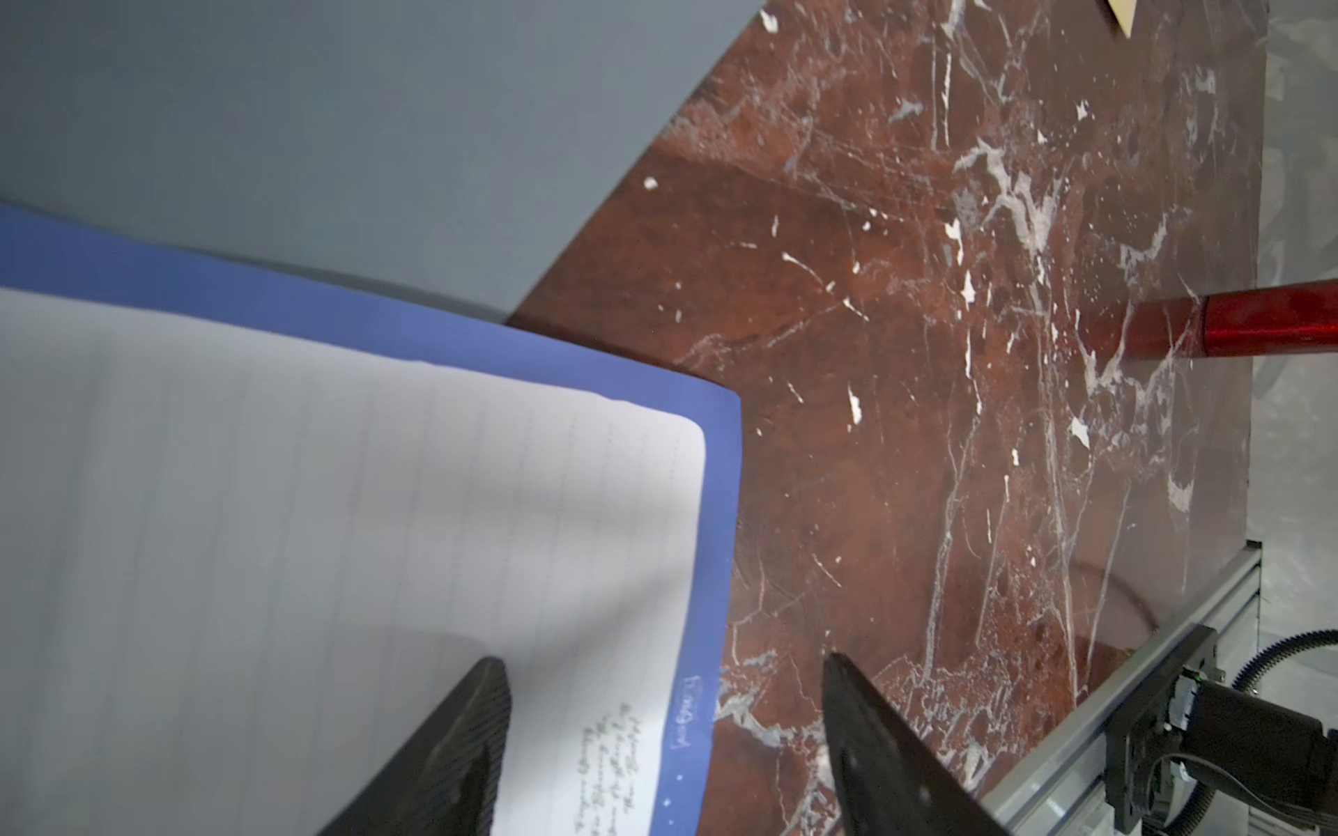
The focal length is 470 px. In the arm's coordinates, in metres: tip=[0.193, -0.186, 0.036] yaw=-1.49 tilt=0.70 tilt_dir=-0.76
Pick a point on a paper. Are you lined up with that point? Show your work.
Paper: pixel (290, 524)
Where the gripper would land if lowered straight down: (622, 639)
Gap right in the picture ≈ -0.063 m
Gap up in the picture ≈ 0.033 m
Picture right, in the arm's axes = (cos(yaw), sin(yaw)) = (cos(-1.49), sin(-1.49)) = (0.081, -0.997)
Picture up, in the arm's axes = (-sin(yaw), cos(yaw)) = (0.997, 0.081)
Move = gap right × picture right + gap up × picture up = -0.063 × (0.081, -0.997) + 0.033 × (0.997, 0.081) = (0.028, 0.065) m
New position = tip + move = (0.193, -0.186) + (0.028, 0.065) = (0.221, -0.121) m
Length of the move = √(0.028² + 0.065²) = 0.071 m
Lined up (within 0.02 m)? 0.071 ≥ 0.02, so no
